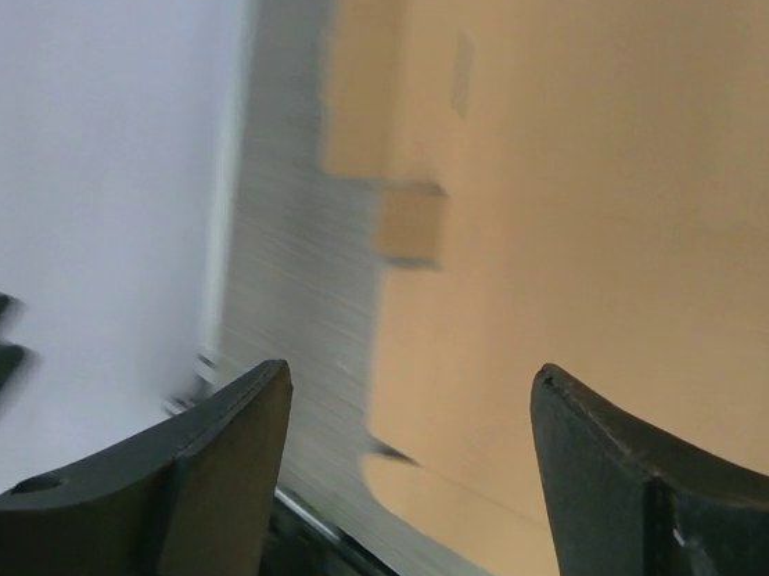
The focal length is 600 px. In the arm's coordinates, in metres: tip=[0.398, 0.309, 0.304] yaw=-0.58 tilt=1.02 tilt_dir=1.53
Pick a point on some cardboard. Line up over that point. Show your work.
Cardboard: pixel (672, 119)
Going straight down, the gripper lands at: (709, 310)
Gap right in the picture ≈ -0.022 m
Gap up in the picture ≈ 0.119 m
Picture right, in the arm's axes = (cos(yaw), sin(yaw)) = (cos(-0.58), sin(-0.58)) = (0.836, -0.548)
Picture up, in the arm's axes = (-sin(yaw), cos(yaw)) = (0.548, 0.836)
Move = gap right · picture right + gap up · picture up = -0.022 · (0.836, -0.548) + 0.119 · (0.548, 0.836) = (0.047, 0.112) m
Goal = tip + move = (0.398, 0.309) + (0.047, 0.112) = (0.445, 0.421) m
Distance to move = √(0.047² + 0.112²) = 0.121 m
Lined up before moving (within 0.02 m)? 0.121 ≥ 0.02, so no
